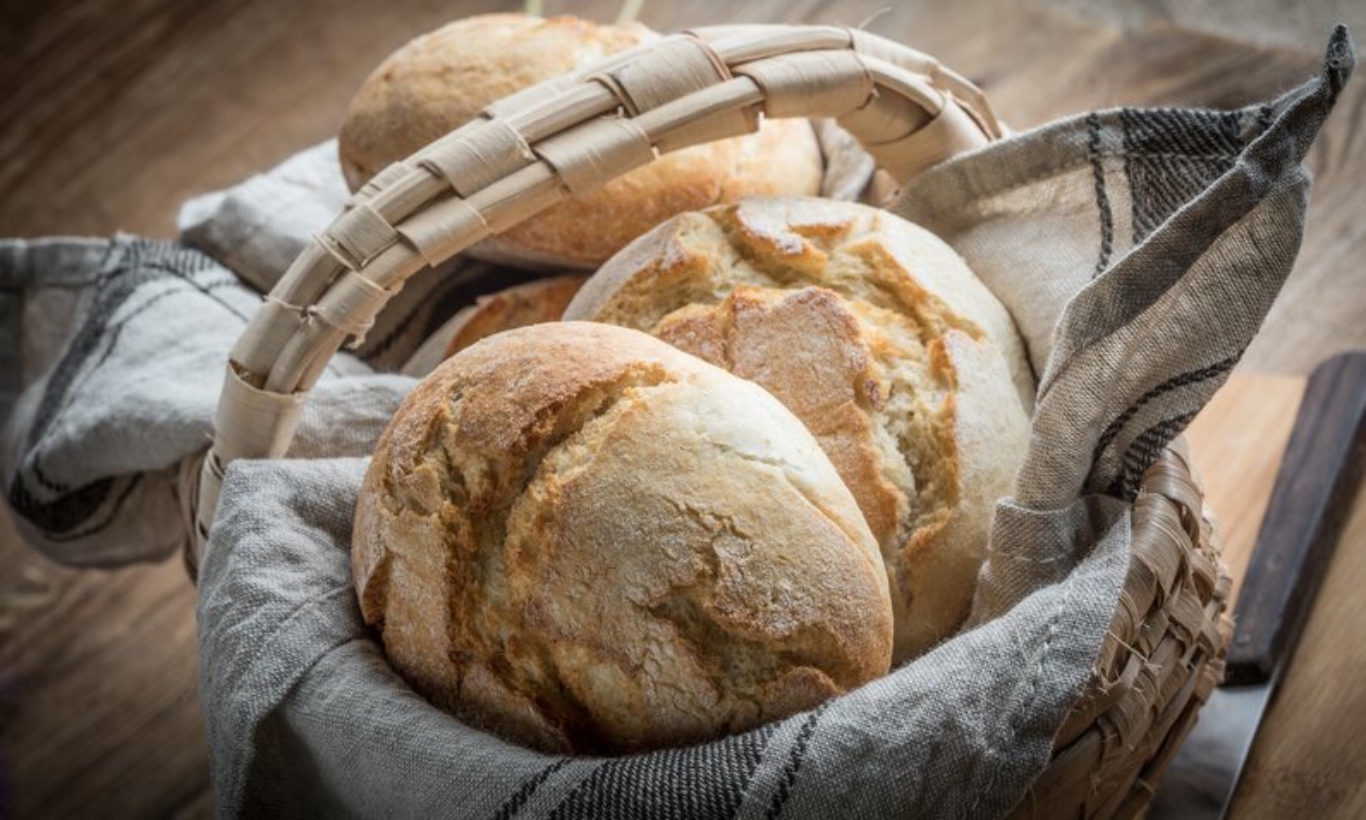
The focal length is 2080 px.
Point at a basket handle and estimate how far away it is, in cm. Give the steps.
Pixel: (564, 164)
Endpoints: (234, 349), (887, 40)
Size in the image = sqrt((887 - 234)^2 + (349 - 40)^2) = 722 px
Physical size ≈ 18.0 cm
Depth = focal length * physical size / size in the image = 2080 * 18.0 / 722 = 51.9 cm
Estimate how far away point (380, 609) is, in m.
0.487
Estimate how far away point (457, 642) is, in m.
0.468
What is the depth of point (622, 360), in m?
0.472
